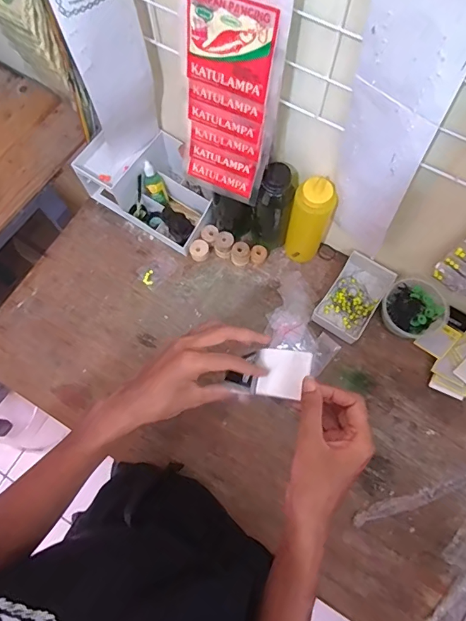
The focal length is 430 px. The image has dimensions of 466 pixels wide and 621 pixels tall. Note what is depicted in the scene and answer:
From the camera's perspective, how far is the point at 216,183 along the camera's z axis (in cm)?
61.8

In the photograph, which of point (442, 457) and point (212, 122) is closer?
point (212, 122)

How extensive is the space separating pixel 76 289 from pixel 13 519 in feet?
1.396

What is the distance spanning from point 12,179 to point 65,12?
354mm

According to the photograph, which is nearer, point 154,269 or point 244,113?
point 244,113

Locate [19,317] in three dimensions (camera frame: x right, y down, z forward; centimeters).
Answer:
(-37.3, 1.1, 74.9)

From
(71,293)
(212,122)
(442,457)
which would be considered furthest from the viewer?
(71,293)

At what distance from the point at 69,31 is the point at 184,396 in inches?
16.54

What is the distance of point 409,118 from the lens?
16.57 inches

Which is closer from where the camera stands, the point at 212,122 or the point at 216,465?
the point at 212,122

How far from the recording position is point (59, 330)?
0.737 metres

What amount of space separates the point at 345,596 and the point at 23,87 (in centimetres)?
100.4

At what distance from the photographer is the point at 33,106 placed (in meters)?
0.785

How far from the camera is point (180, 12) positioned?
1.451ft

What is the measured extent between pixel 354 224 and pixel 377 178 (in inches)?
4.66

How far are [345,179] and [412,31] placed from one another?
0.237 meters

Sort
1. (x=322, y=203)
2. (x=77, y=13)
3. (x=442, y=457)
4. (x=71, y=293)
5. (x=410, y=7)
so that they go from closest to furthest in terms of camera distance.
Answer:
(x=410, y=7), (x=77, y=13), (x=322, y=203), (x=442, y=457), (x=71, y=293)

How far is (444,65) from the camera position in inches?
14.20

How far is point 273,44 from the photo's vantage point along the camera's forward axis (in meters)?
0.428

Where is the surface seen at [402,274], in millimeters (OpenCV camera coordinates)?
(279, -60, 710)

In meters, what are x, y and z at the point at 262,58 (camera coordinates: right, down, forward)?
(0.030, -0.261, 0.441)

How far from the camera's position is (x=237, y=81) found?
472 millimetres

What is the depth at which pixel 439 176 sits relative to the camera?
0.510m
